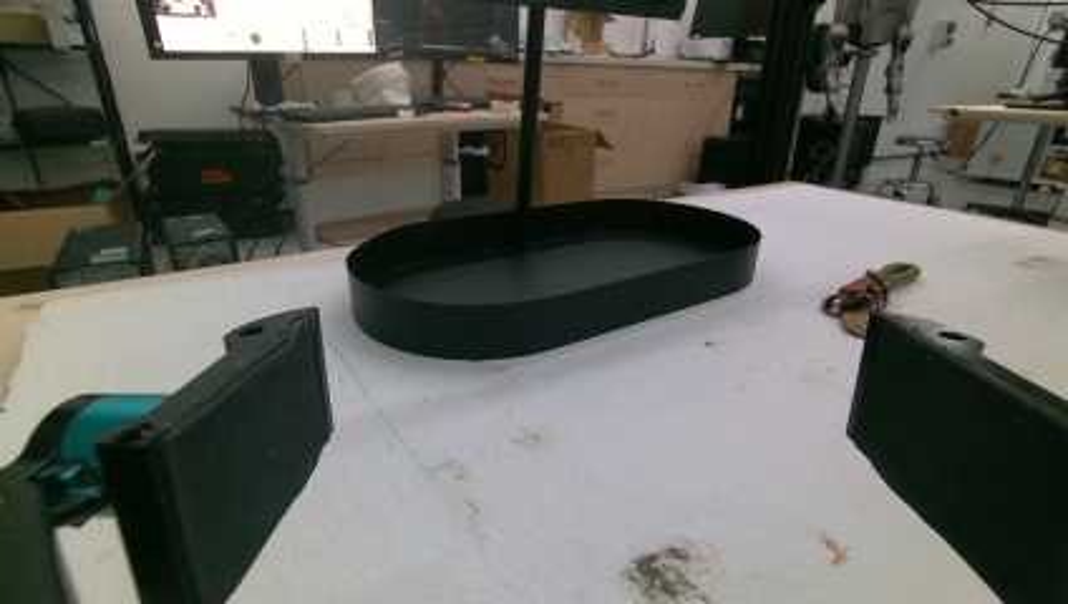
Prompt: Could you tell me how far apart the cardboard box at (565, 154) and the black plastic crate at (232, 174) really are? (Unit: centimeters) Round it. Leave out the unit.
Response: 148

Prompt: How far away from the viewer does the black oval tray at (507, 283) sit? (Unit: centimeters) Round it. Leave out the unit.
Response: 37

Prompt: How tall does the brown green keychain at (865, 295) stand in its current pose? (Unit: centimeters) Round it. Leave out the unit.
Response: 2

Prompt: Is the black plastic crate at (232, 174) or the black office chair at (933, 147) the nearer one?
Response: black plastic crate

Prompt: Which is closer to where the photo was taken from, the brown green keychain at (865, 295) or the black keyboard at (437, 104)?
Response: brown green keychain

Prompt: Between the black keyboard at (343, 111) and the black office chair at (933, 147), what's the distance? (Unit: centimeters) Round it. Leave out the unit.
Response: 360

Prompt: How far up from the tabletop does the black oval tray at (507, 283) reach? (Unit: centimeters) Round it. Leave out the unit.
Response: 3

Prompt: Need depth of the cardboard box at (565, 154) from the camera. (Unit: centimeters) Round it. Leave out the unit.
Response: 230

